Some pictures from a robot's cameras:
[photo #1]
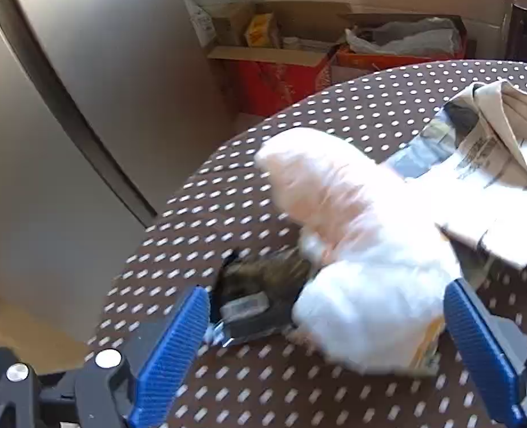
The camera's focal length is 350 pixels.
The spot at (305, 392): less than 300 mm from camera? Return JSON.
{"result": true}
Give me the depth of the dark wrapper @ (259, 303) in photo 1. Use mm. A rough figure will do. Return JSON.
{"result_mm": 171}
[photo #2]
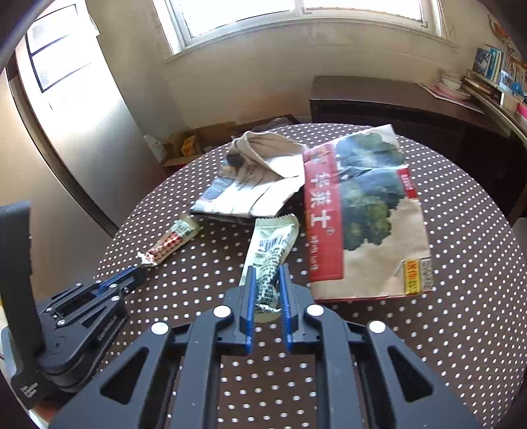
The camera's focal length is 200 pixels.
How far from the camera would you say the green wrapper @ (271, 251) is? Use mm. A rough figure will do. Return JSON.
{"result_mm": 128}
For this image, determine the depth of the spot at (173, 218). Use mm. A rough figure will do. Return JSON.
{"result_mm": 248}
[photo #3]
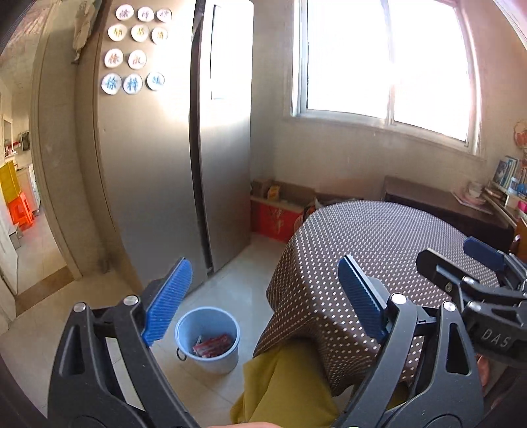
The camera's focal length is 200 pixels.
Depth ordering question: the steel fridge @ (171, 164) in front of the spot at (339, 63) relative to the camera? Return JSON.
{"result": true}
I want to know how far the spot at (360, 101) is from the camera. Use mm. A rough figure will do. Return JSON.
{"result_mm": 1217}
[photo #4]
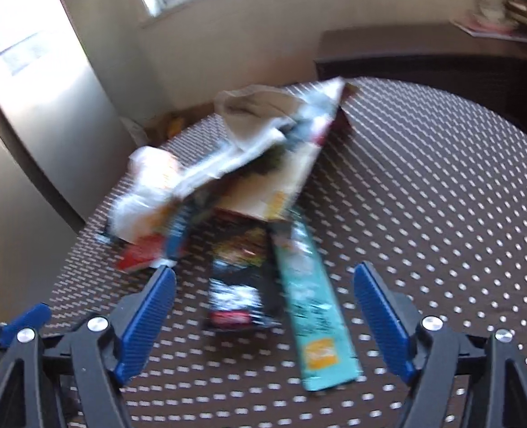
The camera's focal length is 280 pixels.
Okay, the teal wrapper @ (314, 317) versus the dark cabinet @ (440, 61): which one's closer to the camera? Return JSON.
{"result": "teal wrapper"}
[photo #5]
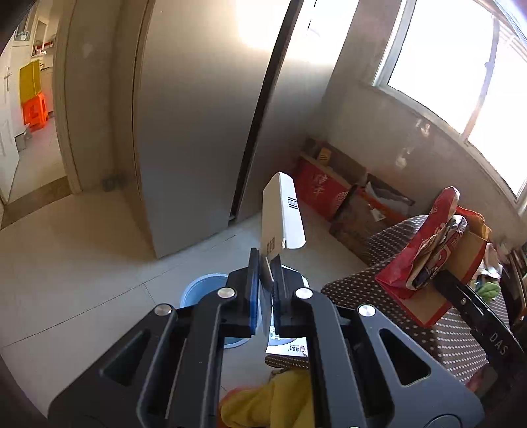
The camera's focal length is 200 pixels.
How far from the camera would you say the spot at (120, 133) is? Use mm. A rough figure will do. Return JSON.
{"result_mm": 601}
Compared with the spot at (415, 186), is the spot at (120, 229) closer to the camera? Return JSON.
{"result": true}
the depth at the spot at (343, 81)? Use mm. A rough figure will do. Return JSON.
{"result_mm": 1119}
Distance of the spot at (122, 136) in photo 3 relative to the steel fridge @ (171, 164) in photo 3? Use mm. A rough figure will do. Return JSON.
{"result_mm": 253}
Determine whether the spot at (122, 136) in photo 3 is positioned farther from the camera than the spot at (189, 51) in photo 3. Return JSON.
{"result": false}
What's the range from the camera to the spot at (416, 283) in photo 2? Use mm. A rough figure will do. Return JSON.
{"result_mm": 101}
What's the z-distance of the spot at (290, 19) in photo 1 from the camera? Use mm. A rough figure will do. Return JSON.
{"result_mm": 1128}
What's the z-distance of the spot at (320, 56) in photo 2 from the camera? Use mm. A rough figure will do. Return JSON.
{"result_mm": 702}
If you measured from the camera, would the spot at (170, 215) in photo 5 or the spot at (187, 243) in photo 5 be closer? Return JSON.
{"result": "spot at (170, 215) in photo 5"}
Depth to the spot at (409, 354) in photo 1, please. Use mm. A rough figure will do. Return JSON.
{"result_mm": 122}
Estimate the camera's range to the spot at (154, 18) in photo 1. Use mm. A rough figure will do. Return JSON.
{"result_mm": 809}
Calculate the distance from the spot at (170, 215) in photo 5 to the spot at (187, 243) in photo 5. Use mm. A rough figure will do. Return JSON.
{"result_mm": 239}
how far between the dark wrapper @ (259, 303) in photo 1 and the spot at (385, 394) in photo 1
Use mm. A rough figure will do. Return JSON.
{"result_mm": 74}
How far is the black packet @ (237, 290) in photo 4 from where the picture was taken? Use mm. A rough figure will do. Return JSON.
{"result_mm": 192}
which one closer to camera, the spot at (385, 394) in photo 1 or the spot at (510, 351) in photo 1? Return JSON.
{"result": "spot at (510, 351) in photo 1"}
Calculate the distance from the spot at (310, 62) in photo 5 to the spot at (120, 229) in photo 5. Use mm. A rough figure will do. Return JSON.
{"result_mm": 1172}
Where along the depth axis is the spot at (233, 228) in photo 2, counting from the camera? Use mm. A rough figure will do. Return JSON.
{"result_mm": 212}
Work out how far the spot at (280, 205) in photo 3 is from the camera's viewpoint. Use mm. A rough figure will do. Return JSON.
{"result_mm": 1423}
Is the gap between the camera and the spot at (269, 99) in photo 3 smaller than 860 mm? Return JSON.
{"result": false}
